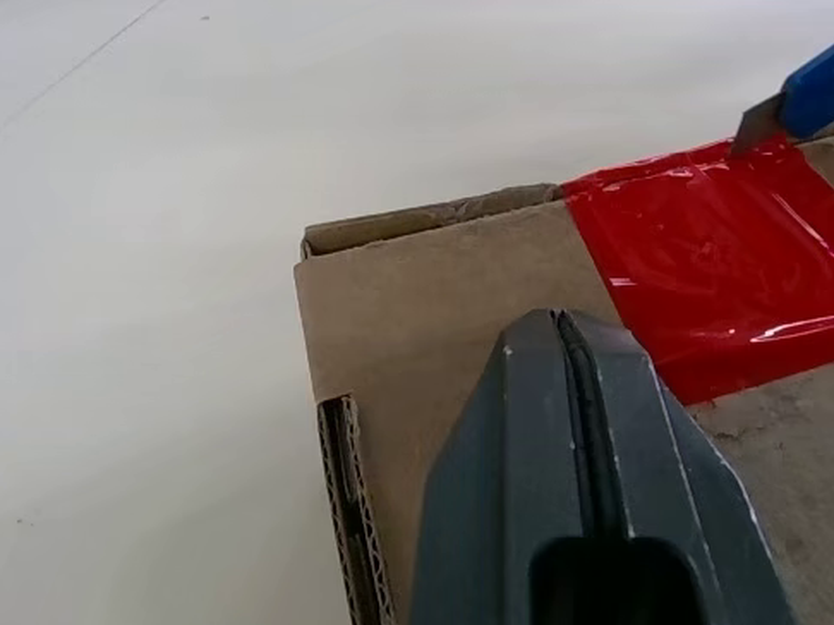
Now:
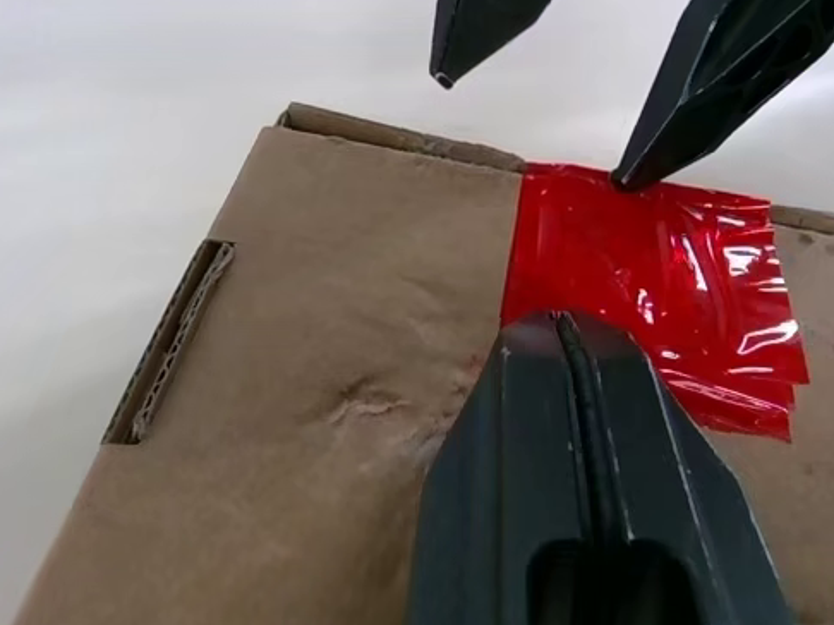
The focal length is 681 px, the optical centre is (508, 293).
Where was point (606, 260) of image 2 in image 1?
moved
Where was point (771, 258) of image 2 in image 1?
moved
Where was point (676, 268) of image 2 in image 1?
moved
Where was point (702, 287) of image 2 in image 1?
moved
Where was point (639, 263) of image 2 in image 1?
moved
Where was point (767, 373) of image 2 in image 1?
moved
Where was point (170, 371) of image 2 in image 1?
on the gripper
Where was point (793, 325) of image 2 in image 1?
moved
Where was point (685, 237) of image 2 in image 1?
moved
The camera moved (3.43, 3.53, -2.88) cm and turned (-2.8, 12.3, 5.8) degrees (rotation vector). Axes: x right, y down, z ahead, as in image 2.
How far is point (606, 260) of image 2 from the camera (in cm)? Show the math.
Match in image 1: it moved, so can't triangulate
Depth ≈ 11.6 cm
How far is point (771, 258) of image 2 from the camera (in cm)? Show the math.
Match in image 1: it moved, so can't triangulate
Depth ≈ 12.0 cm
